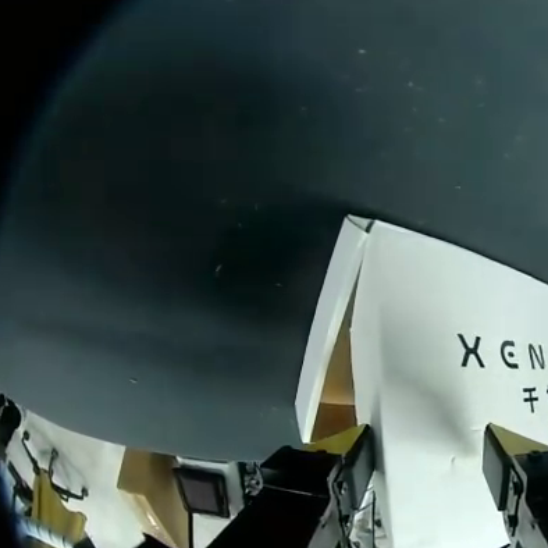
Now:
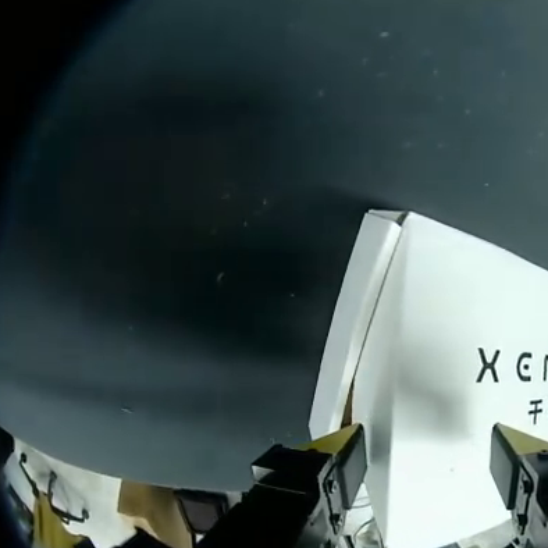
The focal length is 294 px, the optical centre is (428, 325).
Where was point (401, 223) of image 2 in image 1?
[368, 231]
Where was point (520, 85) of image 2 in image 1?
[502, 91]
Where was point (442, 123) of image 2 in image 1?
[420, 131]
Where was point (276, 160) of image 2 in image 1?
[268, 170]
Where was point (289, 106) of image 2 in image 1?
[279, 121]
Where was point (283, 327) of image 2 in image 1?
[273, 313]
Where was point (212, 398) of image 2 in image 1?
[211, 372]
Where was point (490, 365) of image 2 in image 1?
moved
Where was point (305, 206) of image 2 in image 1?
[293, 209]
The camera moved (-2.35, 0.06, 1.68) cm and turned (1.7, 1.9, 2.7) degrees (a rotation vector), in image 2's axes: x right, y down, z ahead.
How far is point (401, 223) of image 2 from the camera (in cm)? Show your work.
In image 1: (368, 231)
Lens distortion: too large to triangulate
Depth: about 11.3 cm
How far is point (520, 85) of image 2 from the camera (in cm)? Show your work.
In image 1: (502, 91)
Lens distortion: too large to triangulate
Depth: about 14.0 cm
